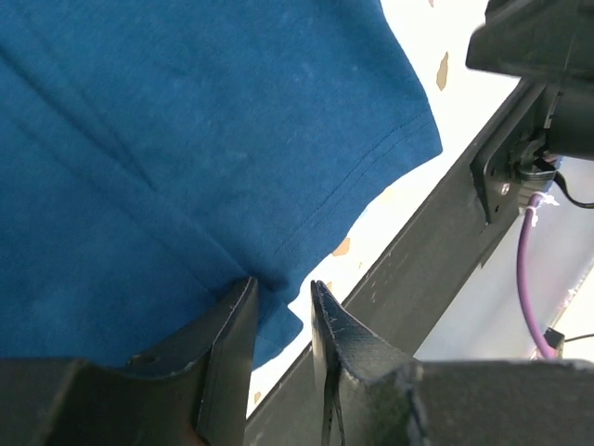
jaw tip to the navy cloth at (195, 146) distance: 64 mm
